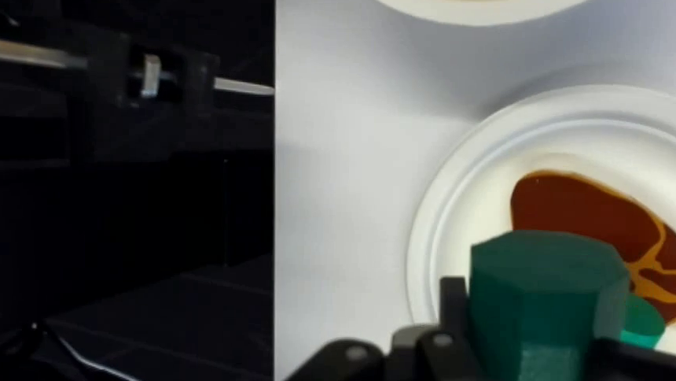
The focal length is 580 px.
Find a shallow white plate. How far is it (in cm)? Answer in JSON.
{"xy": [624, 135], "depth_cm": 22.4}
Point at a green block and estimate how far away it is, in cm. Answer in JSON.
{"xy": [547, 277], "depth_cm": 13.4}
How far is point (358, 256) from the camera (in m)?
0.274
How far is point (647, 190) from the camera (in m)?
0.233
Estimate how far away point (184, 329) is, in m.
1.280
